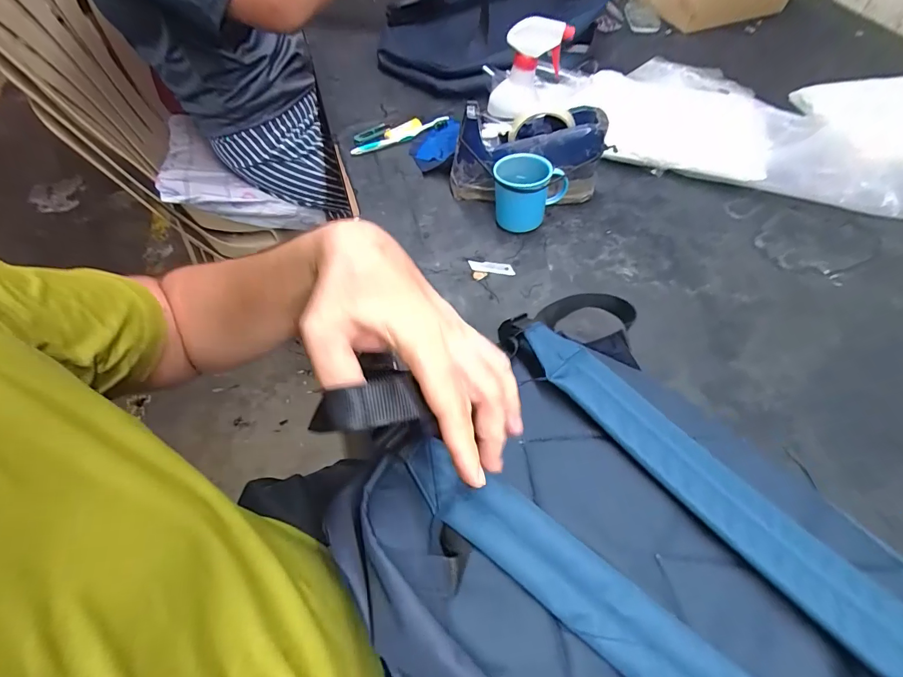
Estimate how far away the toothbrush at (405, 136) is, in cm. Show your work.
Opposite edges: (350, 154), (446, 115)
True size parallel to the image plane ≈ 17.4 cm
Size in pixels = sqrt((446 - 350)^2 + (154 - 115)^2) = 104 px
Focal length ≈ 410 px
Distance from the camera = focal length * true size / size in pixels = 410 * 17.4 / 104 = 68.6 cm
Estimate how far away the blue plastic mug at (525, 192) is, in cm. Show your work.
Opposite edges: (527, 153), (527, 232)
True size parallel to the image plane ≈ 11.0 cm
Size in pixels = 232 - 153 = 79 px
Distance from the camera = focal length * true size / size in pixels = 410 * 11.0 / 79 = 57.1 cm
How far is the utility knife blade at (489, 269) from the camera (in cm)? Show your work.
Opposite edges: (468, 264), (514, 271)
True size parallel to the image plane ≈ 6.3 cm
Size in pixels = sqrt((514 - 468)^2 + (271 - 264)^2) = 47 px
Distance from the camera = focal length * true size / size in pixels = 410 * 6.3 / 47 = 55.0 cm
